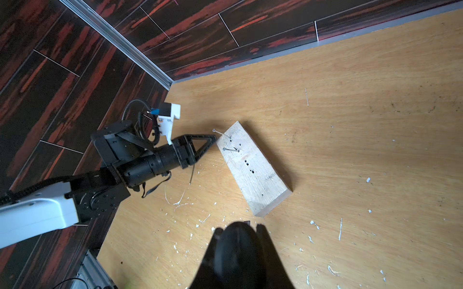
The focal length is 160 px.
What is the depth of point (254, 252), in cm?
7.2
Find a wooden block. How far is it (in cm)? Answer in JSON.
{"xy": [264, 189], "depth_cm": 30.8}
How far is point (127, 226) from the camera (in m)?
0.546
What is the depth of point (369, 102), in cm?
30.5
